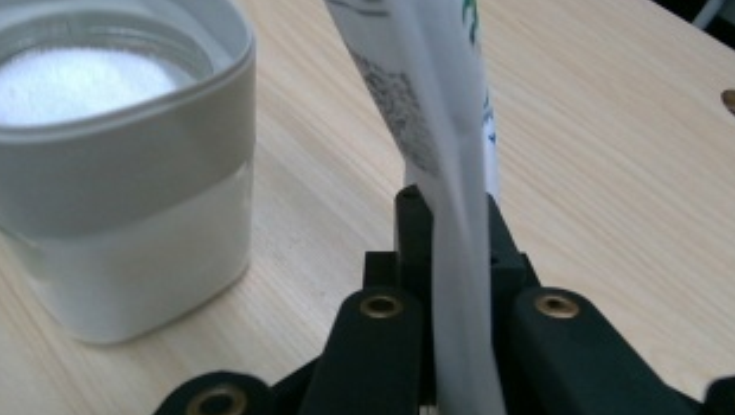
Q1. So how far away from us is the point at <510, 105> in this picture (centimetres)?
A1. roughly 31.0 centimetres

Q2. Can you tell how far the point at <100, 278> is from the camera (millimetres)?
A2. roughly 149 millimetres

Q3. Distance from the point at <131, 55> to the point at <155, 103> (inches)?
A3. roughly 2.2 inches

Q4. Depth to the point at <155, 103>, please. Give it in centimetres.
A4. roughly 11.4 centimetres

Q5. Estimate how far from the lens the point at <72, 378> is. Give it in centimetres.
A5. roughly 17.3 centimetres

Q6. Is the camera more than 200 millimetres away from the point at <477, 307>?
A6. no

